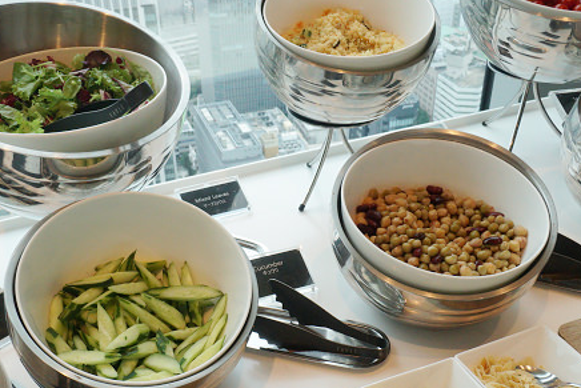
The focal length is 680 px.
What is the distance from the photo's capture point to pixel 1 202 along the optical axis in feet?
3.27

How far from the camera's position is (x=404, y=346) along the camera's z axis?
3.52 feet

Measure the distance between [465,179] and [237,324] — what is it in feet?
1.74

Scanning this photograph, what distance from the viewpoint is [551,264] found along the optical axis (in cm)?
121

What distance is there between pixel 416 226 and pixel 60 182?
55cm

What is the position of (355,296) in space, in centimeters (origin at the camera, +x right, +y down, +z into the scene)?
(11, 18, 118)

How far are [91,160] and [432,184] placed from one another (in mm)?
592

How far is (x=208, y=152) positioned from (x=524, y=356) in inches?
32.6

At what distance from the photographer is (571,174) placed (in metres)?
1.35

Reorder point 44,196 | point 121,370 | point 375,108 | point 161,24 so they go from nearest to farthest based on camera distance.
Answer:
point 121,370
point 44,196
point 375,108
point 161,24

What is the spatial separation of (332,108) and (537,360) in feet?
1.74

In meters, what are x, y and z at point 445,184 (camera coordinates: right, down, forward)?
(0.27, -0.01, 1.22)

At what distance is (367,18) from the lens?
1.38 metres

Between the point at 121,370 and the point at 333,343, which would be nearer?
the point at 121,370

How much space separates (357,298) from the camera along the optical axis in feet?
3.85

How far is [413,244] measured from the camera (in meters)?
1.05

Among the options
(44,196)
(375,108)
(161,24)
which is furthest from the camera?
(161,24)

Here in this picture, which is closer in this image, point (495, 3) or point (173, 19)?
point (495, 3)

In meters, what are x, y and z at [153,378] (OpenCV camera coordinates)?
(-0.17, 0.23, 0.81)

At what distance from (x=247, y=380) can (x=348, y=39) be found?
0.63 metres

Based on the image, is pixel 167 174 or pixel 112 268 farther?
pixel 167 174

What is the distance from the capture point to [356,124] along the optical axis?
4.15 ft

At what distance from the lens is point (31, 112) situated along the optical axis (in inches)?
40.0
